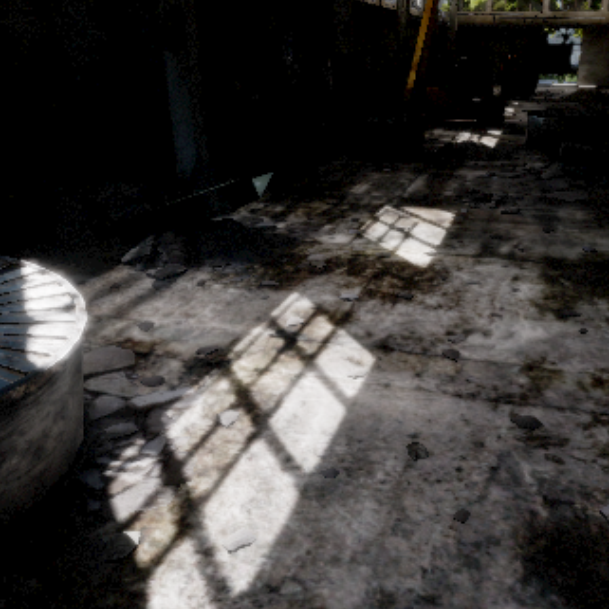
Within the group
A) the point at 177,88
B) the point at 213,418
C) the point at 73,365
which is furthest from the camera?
the point at 177,88

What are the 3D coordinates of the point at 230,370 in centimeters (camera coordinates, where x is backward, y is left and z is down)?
(-504, 56, 53)

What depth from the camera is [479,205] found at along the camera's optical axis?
9.73m

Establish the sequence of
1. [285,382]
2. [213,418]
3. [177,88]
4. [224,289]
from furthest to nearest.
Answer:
[177,88] → [224,289] → [285,382] → [213,418]

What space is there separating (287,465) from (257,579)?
0.87m

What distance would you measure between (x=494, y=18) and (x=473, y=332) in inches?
1690

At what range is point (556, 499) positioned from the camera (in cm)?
338

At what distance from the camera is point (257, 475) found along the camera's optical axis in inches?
150

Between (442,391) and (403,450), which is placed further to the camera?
(442,391)

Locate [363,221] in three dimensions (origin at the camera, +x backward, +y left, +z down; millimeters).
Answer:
(-9096, -935, -1264)

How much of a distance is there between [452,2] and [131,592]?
1758 inches

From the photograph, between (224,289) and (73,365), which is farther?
(224,289)

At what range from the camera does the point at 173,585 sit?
10.1 feet

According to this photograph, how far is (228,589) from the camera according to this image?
9.97 feet

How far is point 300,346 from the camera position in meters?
5.37

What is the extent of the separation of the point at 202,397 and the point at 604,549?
114 inches

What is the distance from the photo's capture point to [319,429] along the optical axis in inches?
165

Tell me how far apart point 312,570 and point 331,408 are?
1.46 metres

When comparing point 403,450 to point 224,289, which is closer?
point 403,450

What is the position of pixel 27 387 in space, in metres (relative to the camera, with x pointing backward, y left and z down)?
(-3.26, 1.35, 0.41)

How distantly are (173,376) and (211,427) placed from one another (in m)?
0.84

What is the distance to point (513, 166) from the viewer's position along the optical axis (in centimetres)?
1295

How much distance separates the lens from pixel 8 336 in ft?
11.9
